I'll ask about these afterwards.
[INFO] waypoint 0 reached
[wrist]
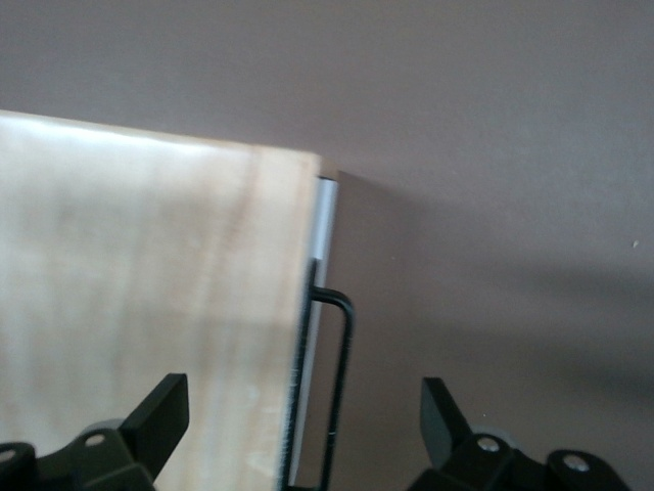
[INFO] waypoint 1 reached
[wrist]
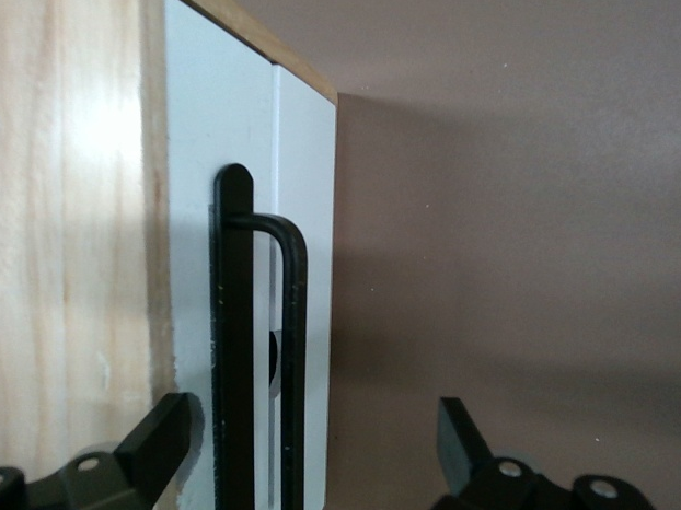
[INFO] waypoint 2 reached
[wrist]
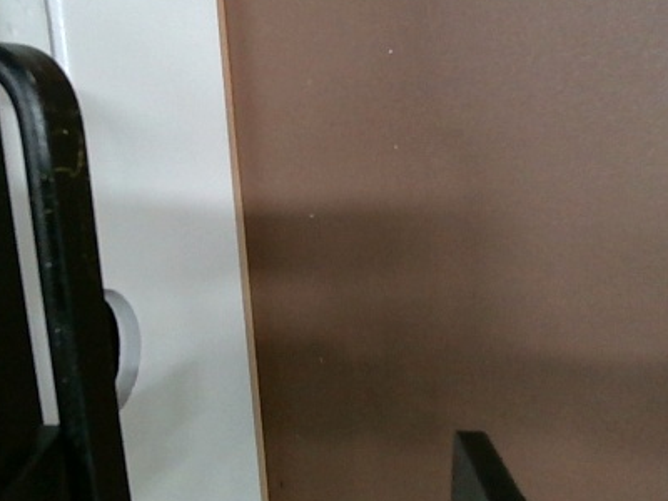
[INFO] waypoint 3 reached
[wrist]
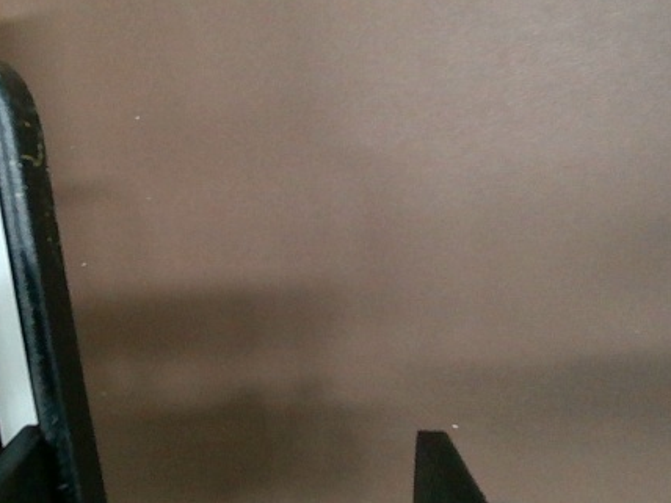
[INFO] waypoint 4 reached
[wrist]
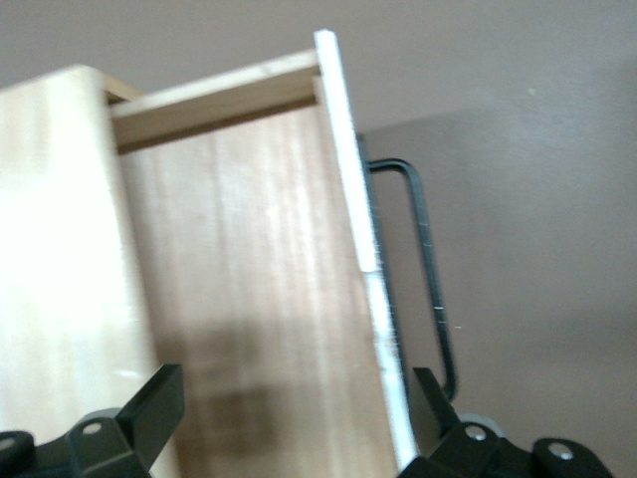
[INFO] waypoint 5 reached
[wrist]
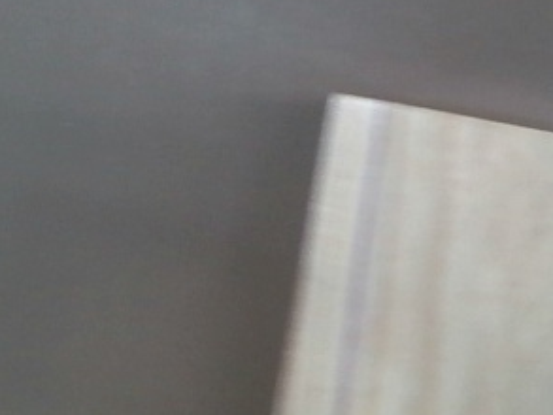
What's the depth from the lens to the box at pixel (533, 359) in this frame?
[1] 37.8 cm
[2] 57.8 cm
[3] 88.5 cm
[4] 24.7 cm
[1]
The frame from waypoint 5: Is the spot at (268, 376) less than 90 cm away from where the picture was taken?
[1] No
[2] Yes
[2]
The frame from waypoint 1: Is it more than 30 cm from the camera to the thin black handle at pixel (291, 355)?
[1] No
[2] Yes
[1]
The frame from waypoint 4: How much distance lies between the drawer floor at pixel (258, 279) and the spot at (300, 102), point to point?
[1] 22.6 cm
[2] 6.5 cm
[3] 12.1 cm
[3]
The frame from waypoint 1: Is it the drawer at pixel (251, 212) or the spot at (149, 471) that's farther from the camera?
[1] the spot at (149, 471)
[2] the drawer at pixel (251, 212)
[2]
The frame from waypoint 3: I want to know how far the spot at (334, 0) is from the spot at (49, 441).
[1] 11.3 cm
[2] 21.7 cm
[2]
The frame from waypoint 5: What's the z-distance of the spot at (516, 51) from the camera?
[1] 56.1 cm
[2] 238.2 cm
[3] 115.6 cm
[1]
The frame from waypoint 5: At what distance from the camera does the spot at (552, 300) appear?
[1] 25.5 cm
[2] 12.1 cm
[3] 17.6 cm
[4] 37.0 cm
[4]
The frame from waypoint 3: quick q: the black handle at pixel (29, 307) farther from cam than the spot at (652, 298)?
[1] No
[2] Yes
[1]
